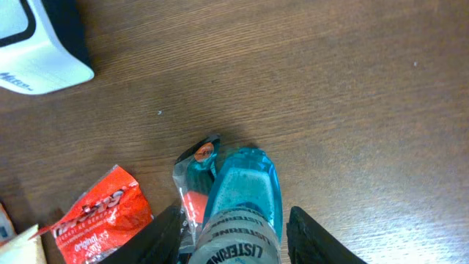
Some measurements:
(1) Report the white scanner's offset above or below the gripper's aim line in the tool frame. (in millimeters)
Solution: 41 millimeters up.
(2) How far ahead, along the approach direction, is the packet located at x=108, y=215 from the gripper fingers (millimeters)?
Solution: 94 millimeters.
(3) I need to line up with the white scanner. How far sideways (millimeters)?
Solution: 172 millimeters to the left.
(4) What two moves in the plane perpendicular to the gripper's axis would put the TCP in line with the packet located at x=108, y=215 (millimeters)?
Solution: 116 millimeters to the left / 91 millimeters down.
